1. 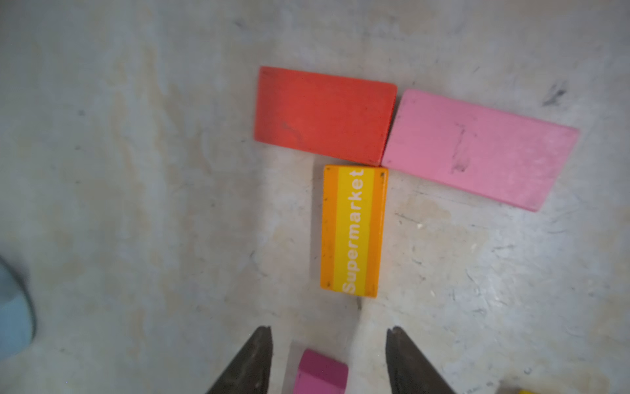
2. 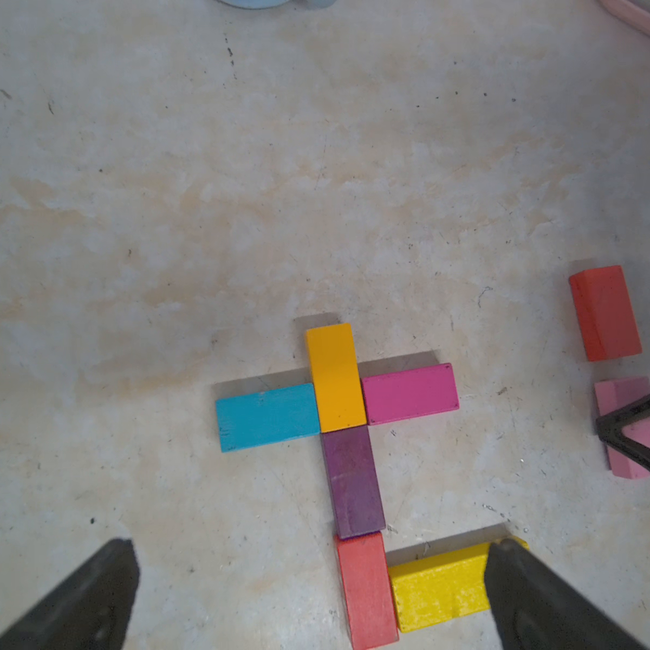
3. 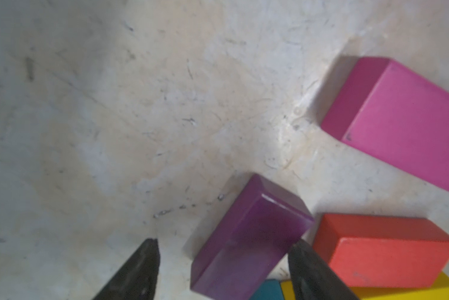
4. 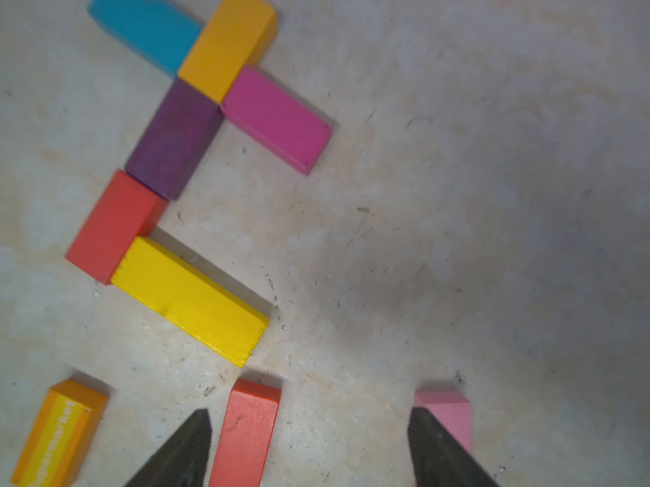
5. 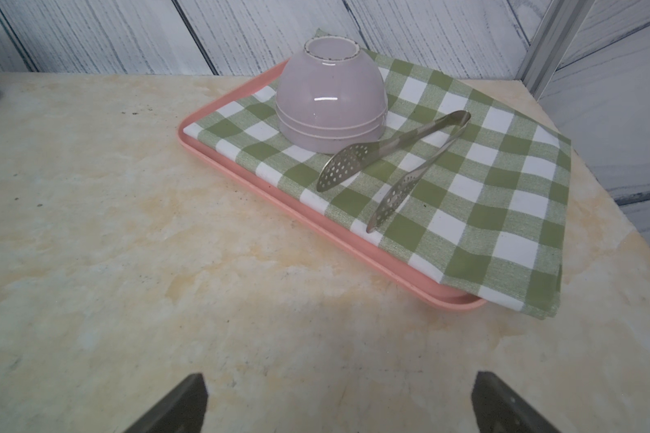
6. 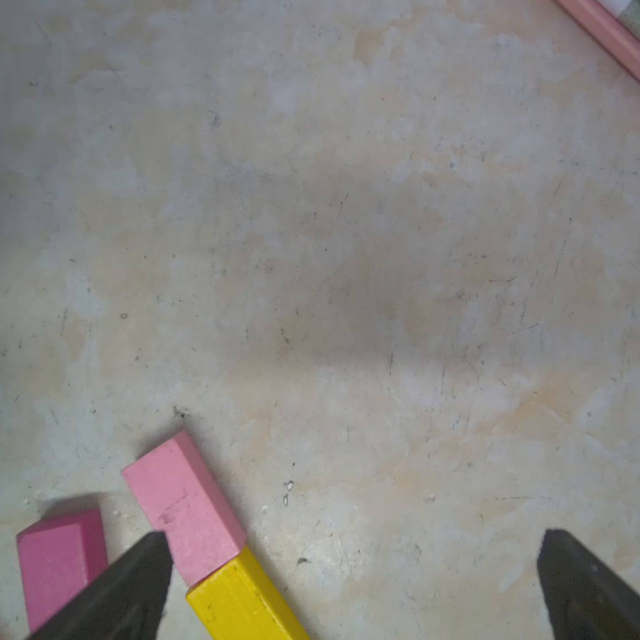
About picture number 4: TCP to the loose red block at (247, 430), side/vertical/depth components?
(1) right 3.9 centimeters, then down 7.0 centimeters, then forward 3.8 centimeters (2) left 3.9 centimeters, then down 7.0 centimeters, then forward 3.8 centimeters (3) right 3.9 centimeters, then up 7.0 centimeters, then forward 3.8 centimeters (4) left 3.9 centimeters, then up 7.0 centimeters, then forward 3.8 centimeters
2

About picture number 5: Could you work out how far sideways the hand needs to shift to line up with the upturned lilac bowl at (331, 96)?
left 1.1 centimeters

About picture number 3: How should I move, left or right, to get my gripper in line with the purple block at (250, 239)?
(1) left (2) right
2

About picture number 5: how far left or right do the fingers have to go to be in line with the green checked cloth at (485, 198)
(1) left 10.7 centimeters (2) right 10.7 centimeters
2

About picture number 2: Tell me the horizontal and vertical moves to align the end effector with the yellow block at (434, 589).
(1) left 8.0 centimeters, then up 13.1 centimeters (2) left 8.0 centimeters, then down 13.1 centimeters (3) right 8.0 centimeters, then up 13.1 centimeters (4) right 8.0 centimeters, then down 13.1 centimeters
4

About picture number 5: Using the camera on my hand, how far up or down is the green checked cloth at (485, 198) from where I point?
up 0.6 centimeters

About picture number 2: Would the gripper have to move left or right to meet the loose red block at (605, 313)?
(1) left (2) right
2

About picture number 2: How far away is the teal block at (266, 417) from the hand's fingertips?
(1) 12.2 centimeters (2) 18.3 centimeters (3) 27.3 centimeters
1

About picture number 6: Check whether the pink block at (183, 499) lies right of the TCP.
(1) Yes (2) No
2

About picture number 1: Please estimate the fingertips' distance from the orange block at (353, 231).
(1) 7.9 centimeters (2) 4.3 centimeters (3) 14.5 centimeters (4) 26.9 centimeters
2

